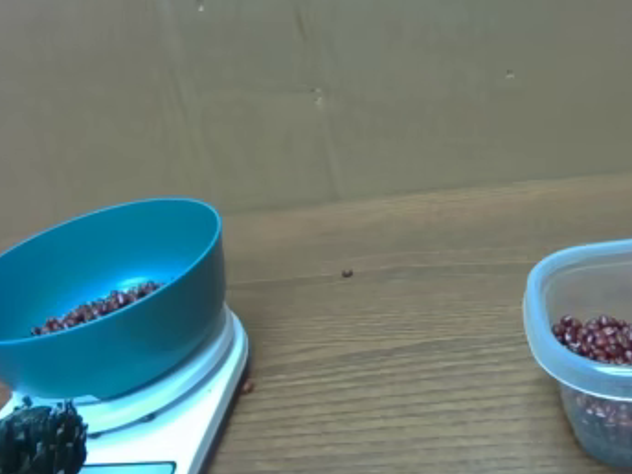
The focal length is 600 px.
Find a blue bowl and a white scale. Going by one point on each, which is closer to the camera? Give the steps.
Blue bowl: pixel (146, 241), depth ≈ 44.9 cm
White scale: pixel (153, 428), depth ≈ 34.1 cm
Compare the depths: 34.1 < 44.9
Closer: white scale
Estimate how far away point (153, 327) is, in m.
0.33
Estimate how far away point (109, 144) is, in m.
0.67
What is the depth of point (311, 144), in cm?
63.3
